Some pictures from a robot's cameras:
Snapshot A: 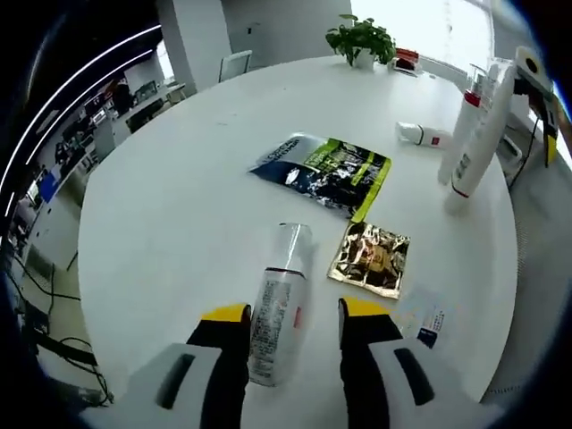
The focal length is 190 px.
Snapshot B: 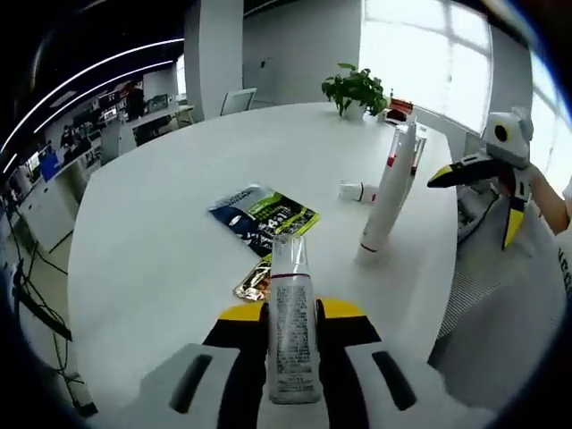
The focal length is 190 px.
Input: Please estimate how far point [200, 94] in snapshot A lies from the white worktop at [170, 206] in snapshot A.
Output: Around 74.6cm
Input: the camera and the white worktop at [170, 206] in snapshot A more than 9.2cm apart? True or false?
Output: True
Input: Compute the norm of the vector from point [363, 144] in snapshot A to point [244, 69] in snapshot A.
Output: Around 132.4cm
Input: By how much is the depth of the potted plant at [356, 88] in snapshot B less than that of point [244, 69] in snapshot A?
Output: 27.9cm
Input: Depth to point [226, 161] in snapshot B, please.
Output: Around 46.0cm
